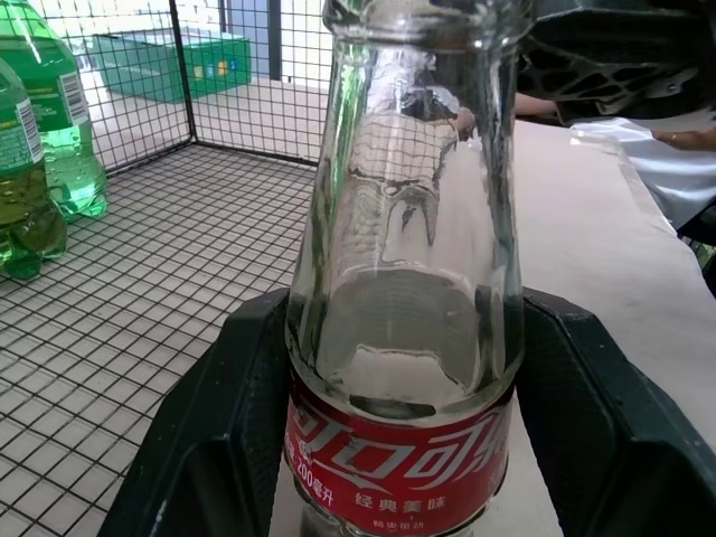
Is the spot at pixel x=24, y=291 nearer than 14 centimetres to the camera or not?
No.
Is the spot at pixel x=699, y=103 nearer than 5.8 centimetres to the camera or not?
No.
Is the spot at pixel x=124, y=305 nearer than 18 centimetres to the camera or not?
No.
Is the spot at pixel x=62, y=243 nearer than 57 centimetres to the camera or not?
Yes.
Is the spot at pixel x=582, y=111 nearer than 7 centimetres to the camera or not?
No.
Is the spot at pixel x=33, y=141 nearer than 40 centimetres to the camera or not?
Yes.
